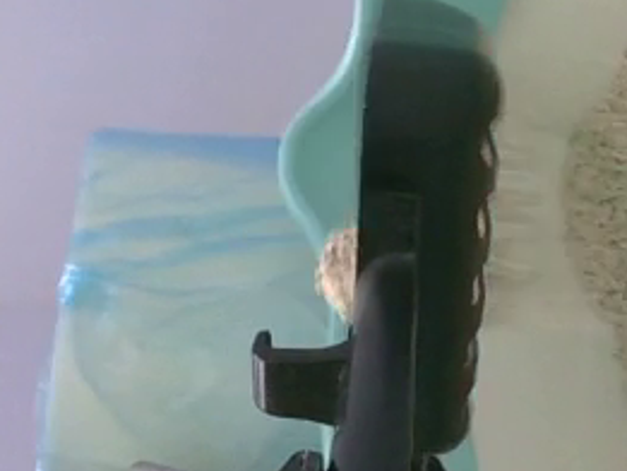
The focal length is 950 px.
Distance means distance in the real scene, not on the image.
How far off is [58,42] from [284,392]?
65.4 centimetres

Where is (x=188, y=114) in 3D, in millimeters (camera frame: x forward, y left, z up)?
(838, 104, 100)

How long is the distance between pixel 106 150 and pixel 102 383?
0.13 metres

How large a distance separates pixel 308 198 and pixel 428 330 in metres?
0.24

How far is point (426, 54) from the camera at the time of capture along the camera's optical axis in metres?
0.19

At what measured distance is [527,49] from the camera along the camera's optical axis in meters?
0.44

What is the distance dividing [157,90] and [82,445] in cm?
47.3

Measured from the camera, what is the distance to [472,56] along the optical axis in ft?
0.63

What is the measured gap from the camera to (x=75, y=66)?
788 mm

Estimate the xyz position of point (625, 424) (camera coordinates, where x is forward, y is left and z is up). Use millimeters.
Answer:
(397, -136, -82)

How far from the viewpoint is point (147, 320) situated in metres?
0.40

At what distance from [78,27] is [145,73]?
0.06m

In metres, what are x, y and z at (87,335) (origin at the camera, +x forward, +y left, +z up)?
(0.395, 0.092, -0.042)

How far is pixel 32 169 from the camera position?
0.88 metres

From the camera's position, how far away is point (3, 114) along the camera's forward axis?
823 millimetres

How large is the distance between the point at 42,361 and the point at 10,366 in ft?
0.10

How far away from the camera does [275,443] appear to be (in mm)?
410

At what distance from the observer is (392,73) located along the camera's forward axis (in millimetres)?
186
